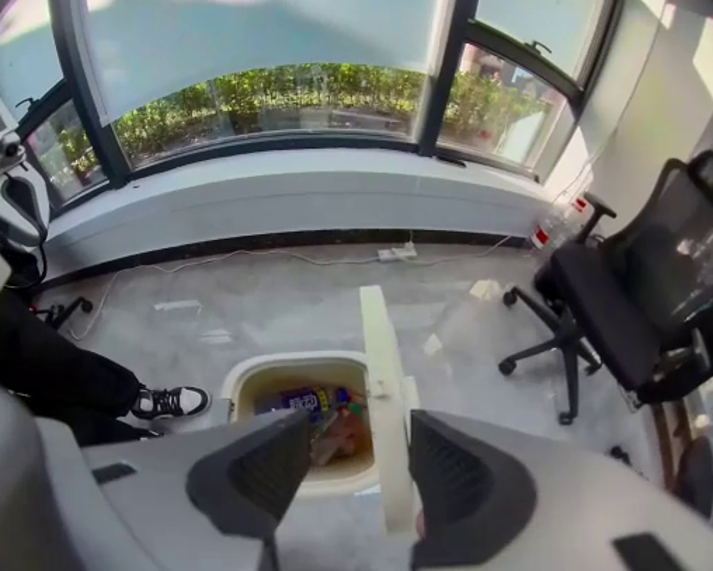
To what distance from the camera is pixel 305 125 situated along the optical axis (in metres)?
0.907

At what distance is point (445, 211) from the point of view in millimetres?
969

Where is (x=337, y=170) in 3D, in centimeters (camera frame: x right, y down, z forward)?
(-7.4, -44.7, 77.4)

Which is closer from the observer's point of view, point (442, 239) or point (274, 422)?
point (274, 422)

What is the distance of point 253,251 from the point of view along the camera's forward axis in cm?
99.4

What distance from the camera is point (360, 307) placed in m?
0.843

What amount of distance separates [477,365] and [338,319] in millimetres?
574

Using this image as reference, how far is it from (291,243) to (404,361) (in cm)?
74.8

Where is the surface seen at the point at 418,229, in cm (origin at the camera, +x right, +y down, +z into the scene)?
(31.6, -28.9, 104.4)

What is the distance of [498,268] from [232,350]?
4.460ft

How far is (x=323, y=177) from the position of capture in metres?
0.778

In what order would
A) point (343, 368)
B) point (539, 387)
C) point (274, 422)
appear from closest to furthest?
point (274, 422) → point (343, 368) → point (539, 387)

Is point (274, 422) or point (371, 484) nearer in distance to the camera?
point (274, 422)

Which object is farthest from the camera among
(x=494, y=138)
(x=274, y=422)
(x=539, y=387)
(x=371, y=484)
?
(x=494, y=138)

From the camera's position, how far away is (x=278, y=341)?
733 millimetres

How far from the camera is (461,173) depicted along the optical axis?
35.69 inches

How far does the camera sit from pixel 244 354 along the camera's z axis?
2.267ft

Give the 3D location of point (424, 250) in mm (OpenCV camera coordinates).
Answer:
(358, -188, 1086)

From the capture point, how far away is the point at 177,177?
0.746 meters

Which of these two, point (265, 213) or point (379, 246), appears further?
point (379, 246)

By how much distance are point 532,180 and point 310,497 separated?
1.823 m

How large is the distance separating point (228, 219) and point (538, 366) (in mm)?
1512

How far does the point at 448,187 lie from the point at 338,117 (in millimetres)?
624
